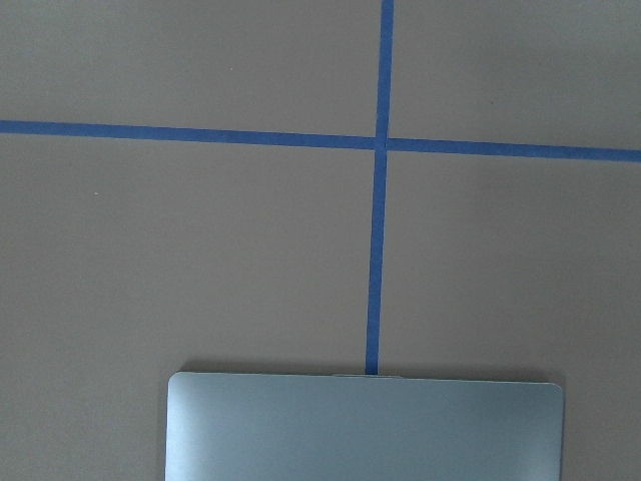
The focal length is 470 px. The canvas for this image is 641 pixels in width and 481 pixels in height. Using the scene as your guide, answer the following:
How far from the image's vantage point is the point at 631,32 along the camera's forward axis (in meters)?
0.364

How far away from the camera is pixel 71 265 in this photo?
1.173ft

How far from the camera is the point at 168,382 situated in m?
0.351

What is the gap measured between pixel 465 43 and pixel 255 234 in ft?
0.721

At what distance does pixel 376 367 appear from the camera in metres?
0.362

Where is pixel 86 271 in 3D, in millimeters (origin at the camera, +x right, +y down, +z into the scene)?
(-180, 21, 358)

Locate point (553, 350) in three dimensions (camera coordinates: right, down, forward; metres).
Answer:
(0.182, 0.084, 0.364)

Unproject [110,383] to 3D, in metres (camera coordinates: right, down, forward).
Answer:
(-0.162, 0.108, 0.359)

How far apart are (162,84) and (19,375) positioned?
25.0 cm

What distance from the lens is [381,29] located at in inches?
14.16

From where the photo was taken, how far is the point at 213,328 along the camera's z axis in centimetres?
36.0

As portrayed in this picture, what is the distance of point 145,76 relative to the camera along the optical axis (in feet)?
1.171

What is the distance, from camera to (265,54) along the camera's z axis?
358 millimetres

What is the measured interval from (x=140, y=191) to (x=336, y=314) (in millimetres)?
177

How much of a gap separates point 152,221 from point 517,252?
0.283 metres

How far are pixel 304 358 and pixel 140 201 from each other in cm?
17.5

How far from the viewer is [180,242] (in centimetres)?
35.9

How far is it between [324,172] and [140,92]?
0.503 feet
